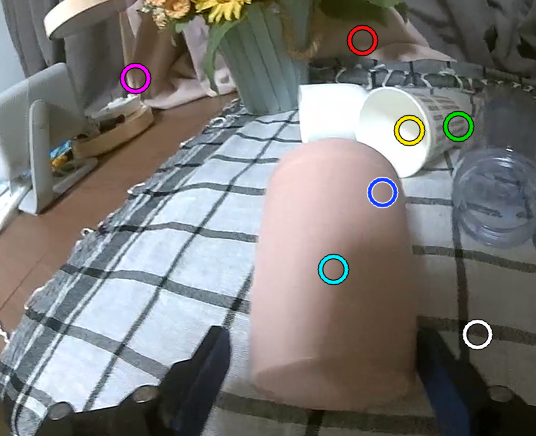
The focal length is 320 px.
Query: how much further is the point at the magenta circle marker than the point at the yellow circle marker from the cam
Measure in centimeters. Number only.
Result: 41.4
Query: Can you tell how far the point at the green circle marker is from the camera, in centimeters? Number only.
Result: 23.6
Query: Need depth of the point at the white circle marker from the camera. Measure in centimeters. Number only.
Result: 12.1
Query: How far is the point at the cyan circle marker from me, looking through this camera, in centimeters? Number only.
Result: 10.3
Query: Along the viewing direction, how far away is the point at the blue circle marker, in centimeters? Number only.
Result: 12.9
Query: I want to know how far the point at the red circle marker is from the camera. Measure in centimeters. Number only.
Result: 47.3
